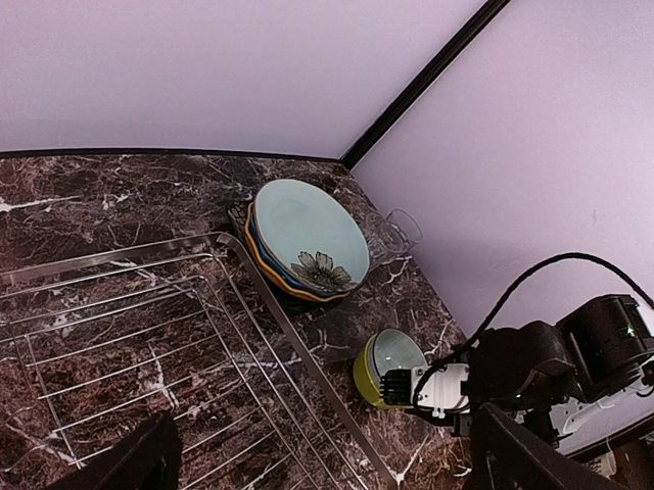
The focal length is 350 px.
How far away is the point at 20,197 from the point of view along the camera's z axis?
0.310 metres

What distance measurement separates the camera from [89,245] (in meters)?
0.344

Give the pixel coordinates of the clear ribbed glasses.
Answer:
(393, 230)

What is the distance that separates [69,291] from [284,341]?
0.875 feet

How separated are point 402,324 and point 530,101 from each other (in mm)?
563

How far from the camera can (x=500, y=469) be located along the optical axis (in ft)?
0.238

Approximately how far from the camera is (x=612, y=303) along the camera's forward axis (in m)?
0.217

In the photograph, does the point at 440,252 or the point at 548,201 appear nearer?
the point at 548,201

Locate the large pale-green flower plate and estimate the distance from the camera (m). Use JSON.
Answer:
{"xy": [308, 235], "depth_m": 0.510}

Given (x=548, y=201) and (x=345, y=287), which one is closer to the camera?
(x=345, y=287)

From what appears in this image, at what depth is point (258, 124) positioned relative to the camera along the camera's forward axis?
2.072ft

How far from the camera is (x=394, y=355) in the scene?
47.3 cm

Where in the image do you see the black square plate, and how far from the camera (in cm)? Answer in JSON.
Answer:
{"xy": [237, 214], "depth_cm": 49.7}

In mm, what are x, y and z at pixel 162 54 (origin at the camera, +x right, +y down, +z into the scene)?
(-209, -258, 392)

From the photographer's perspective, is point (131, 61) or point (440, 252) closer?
point (131, 61)

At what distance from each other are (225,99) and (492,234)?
0.630m

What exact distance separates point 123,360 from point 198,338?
0.304ft

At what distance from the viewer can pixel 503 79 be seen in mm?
666

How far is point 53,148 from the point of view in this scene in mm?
391

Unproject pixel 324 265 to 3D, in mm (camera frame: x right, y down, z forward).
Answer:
(8, 27, 493)
